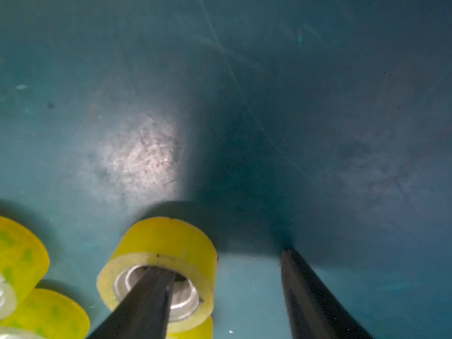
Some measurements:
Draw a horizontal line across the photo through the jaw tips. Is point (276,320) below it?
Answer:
Yes
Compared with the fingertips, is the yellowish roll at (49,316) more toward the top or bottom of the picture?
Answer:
Bottom
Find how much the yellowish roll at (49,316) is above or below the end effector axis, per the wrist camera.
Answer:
0.027 metres down
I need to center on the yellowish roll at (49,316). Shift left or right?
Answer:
Left
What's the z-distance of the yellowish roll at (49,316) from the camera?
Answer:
0.102 metres
